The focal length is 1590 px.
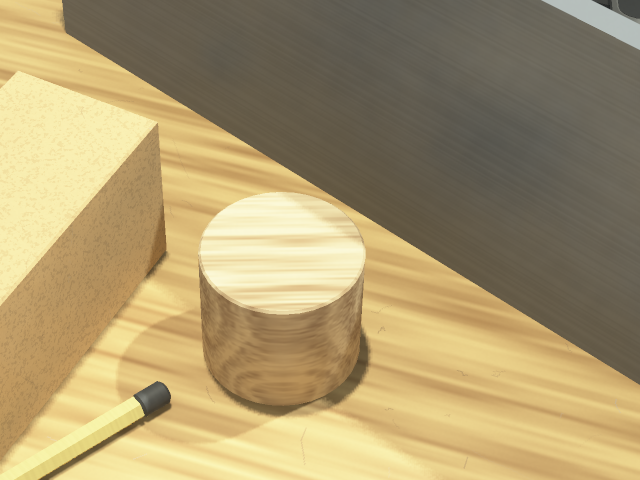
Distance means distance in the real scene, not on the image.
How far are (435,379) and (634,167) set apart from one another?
0.314 ft

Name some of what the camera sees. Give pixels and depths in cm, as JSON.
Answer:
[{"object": "cylinder", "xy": [281, 297], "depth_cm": 45.2}]

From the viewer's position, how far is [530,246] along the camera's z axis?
48.7 cm

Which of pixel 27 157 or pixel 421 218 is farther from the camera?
pixel 421 218

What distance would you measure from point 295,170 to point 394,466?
0.126 meters

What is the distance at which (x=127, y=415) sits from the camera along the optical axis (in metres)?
0.468

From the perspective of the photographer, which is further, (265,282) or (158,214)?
(158,214)

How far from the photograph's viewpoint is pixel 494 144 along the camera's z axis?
471 mm

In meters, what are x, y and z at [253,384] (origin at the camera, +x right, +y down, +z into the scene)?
(-0.020, 0.043, 0.474)

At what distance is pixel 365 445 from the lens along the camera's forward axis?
18.54 inches

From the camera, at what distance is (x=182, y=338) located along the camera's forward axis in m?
0.497

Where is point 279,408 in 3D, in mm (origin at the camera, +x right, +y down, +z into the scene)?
(-12, 51, 479)

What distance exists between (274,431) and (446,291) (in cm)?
7.9

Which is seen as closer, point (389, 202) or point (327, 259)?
point (327, 259)

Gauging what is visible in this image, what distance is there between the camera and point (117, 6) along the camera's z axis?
0.565 meters

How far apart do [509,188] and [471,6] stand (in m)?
0.062

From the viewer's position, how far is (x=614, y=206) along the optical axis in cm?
45.2

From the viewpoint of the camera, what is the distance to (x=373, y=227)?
0.532 metres
